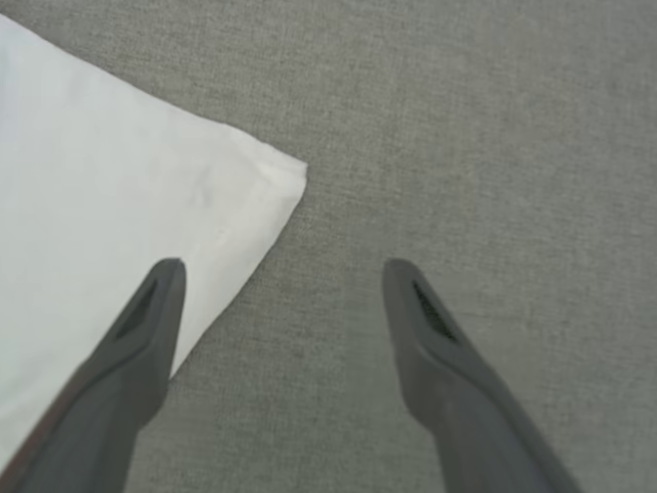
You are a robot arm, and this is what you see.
If I'm looking through this camera, how far away is the surface at (2, 136)?
Answer: approximately 0.148 metres
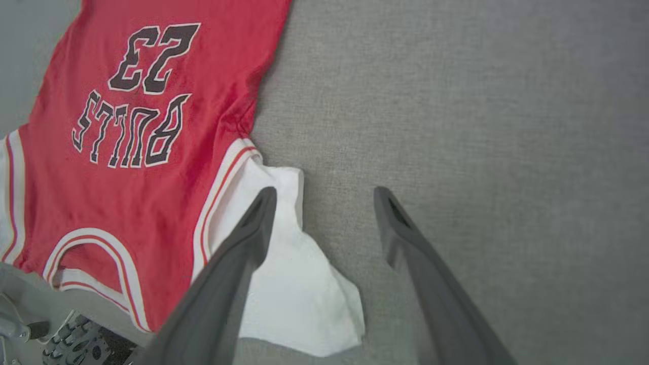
If I'm looking through this camera, how far away is the surface at (223, 209)?
Answer: approximately 0.190 metres
